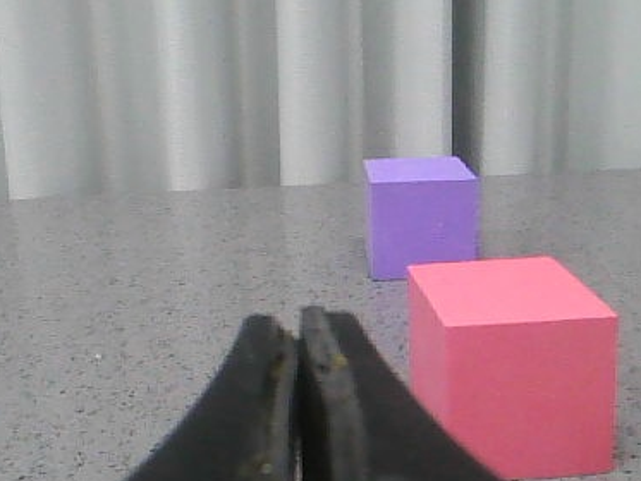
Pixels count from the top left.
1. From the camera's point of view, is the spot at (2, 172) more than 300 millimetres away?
Yes
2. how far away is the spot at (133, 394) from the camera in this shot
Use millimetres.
374 millimetres
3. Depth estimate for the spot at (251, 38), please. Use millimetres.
705 millimetres
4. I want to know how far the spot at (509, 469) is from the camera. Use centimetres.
30.7 centimetres
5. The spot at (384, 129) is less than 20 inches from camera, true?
No
